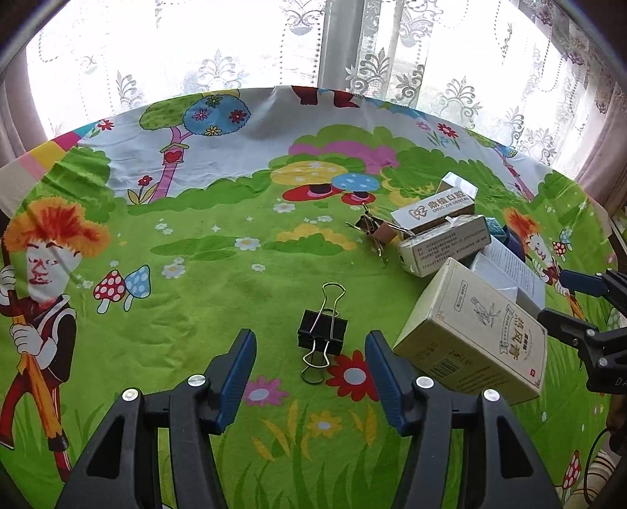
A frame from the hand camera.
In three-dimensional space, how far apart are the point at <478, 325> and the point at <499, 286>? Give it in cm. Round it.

around 6 centimeters

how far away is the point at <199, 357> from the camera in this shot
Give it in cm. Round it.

around 13 centimeters

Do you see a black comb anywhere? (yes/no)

no

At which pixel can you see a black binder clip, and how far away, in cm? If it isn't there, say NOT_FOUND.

<321, 337>, 13 centimeters

